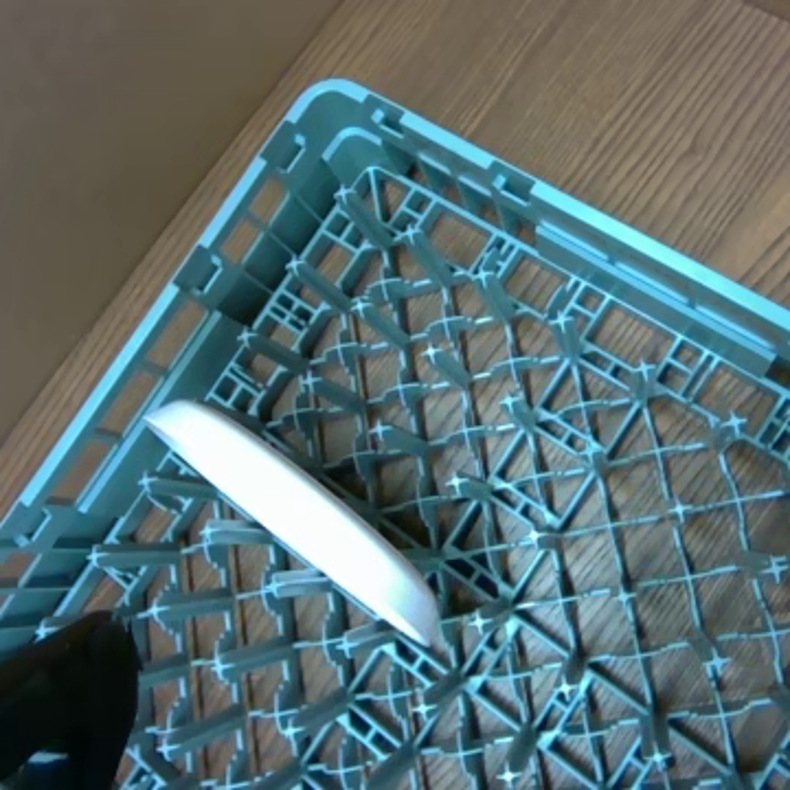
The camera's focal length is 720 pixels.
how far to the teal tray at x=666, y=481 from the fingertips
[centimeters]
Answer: 36.3
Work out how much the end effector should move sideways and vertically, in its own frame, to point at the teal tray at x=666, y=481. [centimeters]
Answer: right 11.9; down 16.0
